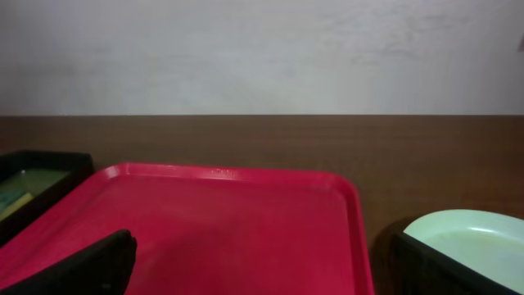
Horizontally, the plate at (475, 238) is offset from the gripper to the right.
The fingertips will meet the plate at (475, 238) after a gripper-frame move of 22.5 cm to the right, 13.1 cm down and 14.0 cm forward.
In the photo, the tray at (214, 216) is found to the left of the gripper.
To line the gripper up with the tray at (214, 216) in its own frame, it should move 6.2 cm to the left and 15.9 cm down.
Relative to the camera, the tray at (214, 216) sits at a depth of 35.1 cm.
